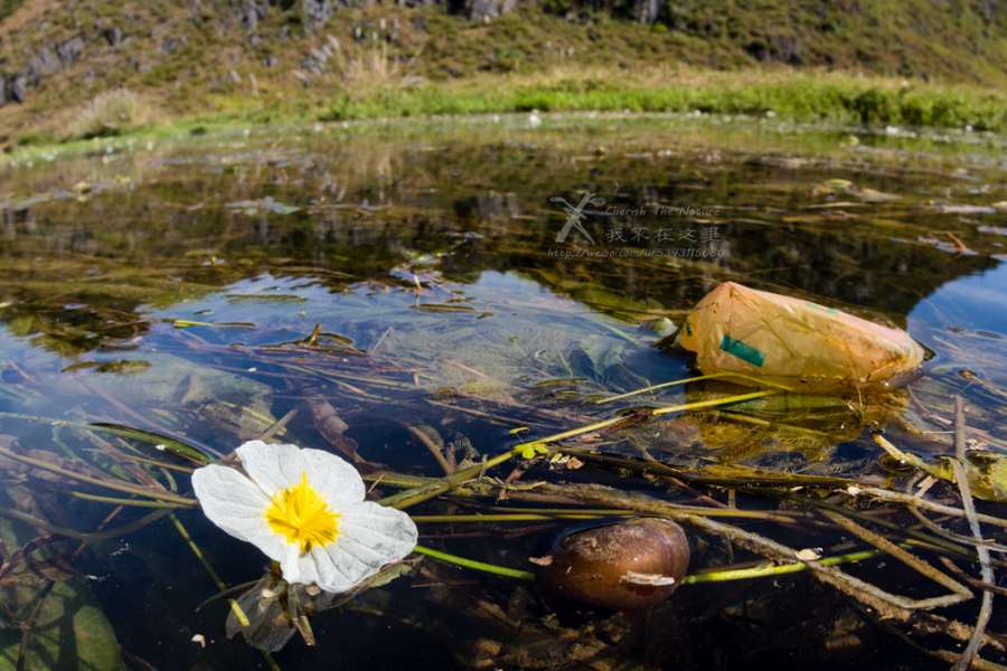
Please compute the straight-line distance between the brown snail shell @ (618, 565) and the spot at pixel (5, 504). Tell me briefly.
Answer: About 13.3 cm.
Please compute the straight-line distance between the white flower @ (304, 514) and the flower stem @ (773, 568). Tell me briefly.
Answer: About 9.1 cm.
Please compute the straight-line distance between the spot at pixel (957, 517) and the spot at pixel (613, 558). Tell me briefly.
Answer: About 7.5 cm.
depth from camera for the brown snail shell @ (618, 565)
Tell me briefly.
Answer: 11.8 cm.
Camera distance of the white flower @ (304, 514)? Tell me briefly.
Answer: 12.2 cm from the camera.
